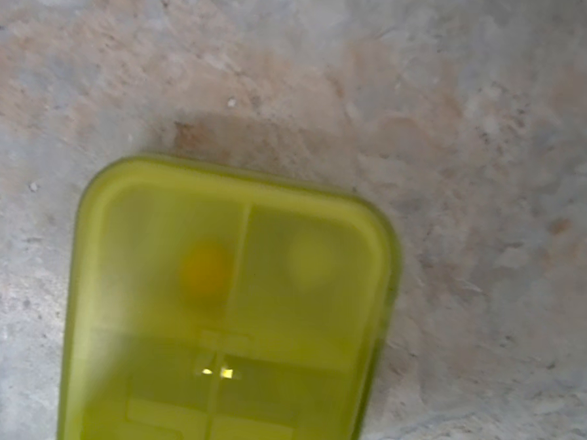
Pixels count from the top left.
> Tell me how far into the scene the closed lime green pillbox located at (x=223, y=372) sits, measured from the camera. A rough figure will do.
10 centimetres
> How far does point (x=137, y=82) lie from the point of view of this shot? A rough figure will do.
10 centimetres
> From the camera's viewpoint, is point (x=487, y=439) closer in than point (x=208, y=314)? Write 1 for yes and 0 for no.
0
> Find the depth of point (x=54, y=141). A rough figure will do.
10 centimetres
